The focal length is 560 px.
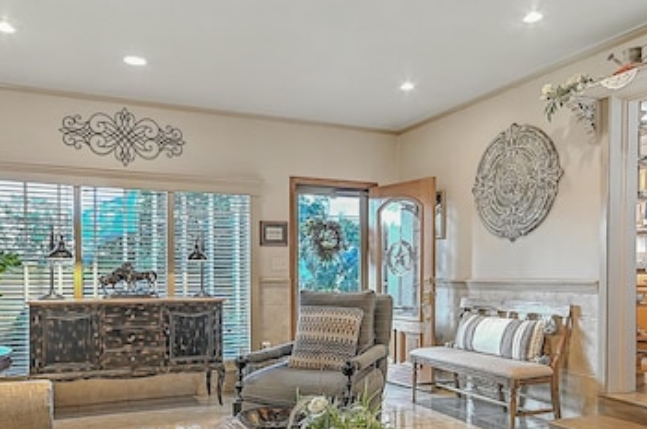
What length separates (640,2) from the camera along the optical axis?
343 centimetres

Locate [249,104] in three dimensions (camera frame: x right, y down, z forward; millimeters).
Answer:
(-679, -992, 5275)

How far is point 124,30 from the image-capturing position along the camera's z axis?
145 inches

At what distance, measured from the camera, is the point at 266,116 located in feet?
18.6

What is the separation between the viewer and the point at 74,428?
13.1 ft

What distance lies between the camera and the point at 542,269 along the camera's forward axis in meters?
4.42

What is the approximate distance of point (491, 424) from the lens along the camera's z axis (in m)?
4.14

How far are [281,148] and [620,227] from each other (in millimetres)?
3168

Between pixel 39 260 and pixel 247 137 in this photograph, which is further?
pixel 247 137

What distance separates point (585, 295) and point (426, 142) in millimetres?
2389

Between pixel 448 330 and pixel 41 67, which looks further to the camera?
pixel 448 330

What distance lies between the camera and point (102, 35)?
3757 mm

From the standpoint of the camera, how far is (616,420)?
365 centimetres

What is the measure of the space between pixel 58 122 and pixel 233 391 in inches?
113

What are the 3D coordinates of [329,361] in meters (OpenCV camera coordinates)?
(0.04, 1.03, 3.82)

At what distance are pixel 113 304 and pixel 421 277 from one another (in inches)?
110

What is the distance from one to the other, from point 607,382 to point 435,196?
87.9 inches

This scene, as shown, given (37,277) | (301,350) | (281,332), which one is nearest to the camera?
(301,350)

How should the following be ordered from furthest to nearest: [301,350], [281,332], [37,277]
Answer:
1. [281,332]
2. [37,277]
3. [301,350]

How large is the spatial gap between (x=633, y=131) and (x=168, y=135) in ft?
12.5

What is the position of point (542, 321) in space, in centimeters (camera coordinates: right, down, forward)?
(166, 82, 420)

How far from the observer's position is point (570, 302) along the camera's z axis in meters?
4.16
